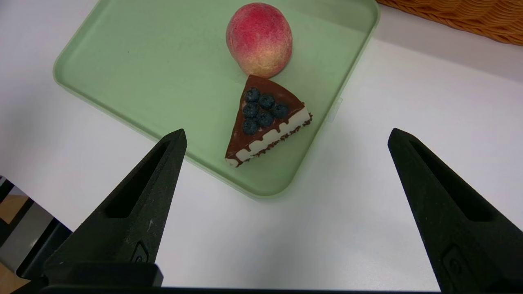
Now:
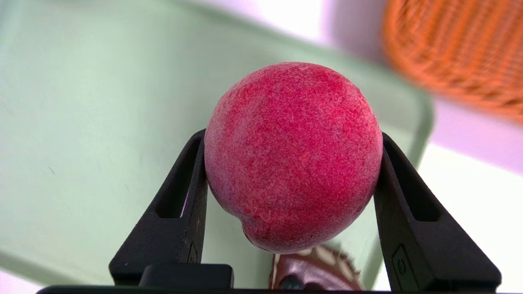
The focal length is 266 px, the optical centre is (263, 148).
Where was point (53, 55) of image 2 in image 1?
out of view
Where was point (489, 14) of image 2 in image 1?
out of view
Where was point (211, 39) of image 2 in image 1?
out of view
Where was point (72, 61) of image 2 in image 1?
out of view
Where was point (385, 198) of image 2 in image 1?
on the gripper
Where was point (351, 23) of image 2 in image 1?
out of view
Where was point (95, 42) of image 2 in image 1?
out of view
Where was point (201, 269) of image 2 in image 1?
on the gripper
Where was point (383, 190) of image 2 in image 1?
on the gripper
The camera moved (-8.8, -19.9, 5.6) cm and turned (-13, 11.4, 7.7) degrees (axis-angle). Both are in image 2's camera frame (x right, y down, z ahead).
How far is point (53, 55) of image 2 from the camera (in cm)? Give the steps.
In image 1: out of view, so can't triangulate
Depth by eye ≈ 23.0 cm
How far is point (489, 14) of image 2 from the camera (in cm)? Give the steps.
In image 1: out of view, so can't triangulate
Depth by eye ≈ 22.1 cm
